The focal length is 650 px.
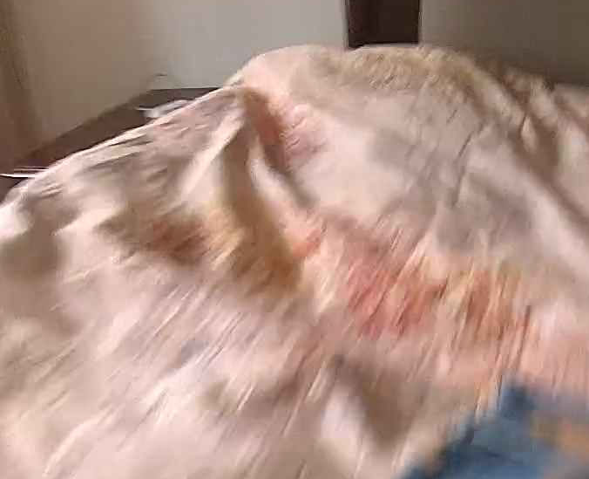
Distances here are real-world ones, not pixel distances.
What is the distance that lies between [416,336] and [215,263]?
0.373 ft

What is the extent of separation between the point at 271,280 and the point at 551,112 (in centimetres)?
31.8

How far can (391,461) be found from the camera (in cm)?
22.3

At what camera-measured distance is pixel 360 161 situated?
1.405ft

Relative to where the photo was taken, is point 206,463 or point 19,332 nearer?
point 206,463

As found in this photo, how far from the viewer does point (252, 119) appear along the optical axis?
491 millimetres

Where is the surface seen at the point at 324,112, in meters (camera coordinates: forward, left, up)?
(0.488, -0.020, 0.095)

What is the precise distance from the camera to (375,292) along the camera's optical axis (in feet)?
1.043

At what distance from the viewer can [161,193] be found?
402 millimetres

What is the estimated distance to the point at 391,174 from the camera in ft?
1.360

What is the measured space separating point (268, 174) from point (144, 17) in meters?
0.991

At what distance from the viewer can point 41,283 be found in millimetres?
335

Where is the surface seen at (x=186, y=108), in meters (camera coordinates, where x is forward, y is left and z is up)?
(0.511, 0.088, 0.105)

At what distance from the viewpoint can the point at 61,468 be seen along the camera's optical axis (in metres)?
0.233

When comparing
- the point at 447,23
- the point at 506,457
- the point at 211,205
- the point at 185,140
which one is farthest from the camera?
the point at 447,23

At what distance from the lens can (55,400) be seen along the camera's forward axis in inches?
10.43

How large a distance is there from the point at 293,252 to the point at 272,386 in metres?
0.124

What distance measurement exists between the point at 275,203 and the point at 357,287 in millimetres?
97

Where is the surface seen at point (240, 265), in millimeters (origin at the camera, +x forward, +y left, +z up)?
(341, 28, -13)

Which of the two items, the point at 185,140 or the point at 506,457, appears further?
the point at 185,140

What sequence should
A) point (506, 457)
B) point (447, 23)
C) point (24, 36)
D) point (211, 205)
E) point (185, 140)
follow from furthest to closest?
1. point (24, 36)
2. point (447, 23)
3. point (185, 140)
4. point (211, 205)
5. point (506, 457)

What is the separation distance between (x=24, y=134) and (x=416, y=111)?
1.291 m

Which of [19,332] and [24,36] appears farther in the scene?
[24,36]
